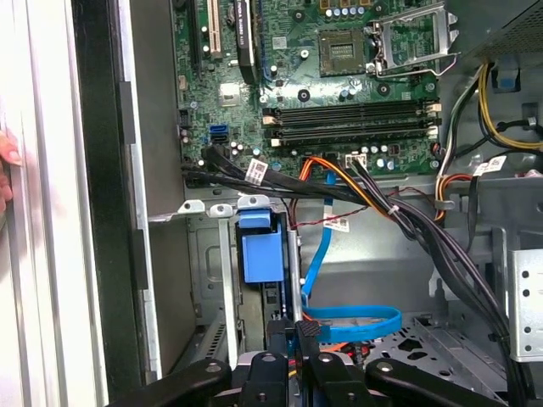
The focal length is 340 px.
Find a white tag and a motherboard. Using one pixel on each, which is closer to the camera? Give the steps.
White tag: at (257, 169), depth ≈ 25.1 cm
Motherboard: at (285, 82), depth ≈ 31.8 cm
Compare the depths: 25.1 < 31.8
Closer to the camera: white tag
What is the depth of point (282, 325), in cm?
15.8
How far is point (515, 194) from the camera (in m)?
0.217
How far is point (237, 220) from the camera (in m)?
0.191
